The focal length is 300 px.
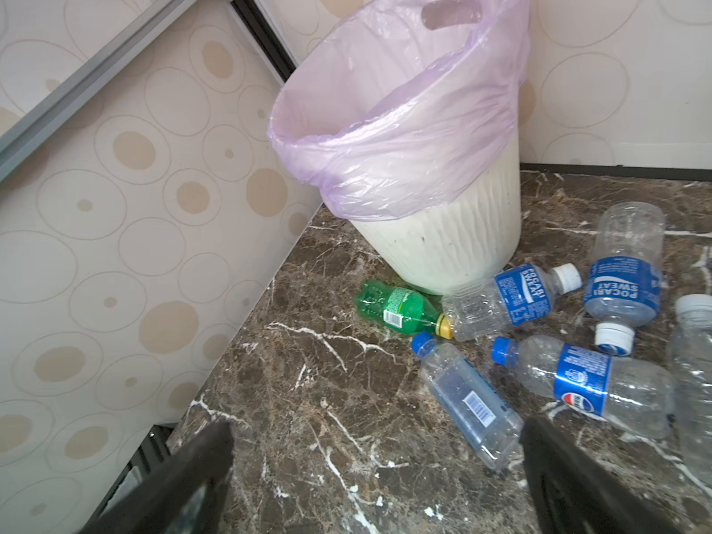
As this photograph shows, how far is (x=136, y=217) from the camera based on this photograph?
56.0cm

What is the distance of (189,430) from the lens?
0.60m

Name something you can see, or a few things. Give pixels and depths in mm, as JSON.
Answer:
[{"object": "Pepsi bottle", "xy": [588, 383], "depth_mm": 270}, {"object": "flat bottle", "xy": [467, 401], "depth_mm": 317}, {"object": "green bottle", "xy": [390, 310], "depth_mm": 426}]

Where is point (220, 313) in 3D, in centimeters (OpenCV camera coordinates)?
(-30.2, 10.0, 70.3)

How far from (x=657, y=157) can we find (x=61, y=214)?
88.8cm

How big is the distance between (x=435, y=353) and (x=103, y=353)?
1.929 feet

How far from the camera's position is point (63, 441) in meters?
0.56

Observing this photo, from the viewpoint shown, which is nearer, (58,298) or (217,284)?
(58,298)

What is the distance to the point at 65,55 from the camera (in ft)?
1.51

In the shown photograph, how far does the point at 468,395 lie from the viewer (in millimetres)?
319

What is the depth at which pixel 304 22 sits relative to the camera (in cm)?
56.2

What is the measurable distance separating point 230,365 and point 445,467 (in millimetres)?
459

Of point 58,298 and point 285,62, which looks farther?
point 285,62

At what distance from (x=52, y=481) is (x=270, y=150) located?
698 millimetres

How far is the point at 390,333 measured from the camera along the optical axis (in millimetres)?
473

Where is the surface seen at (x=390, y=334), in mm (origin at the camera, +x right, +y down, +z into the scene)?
(57, 101, 473)

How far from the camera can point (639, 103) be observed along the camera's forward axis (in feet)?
1.19

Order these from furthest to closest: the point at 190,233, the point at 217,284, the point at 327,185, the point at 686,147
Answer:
the point at 217,284
the point at 190,233
the point at 686,147
the point at 327,185
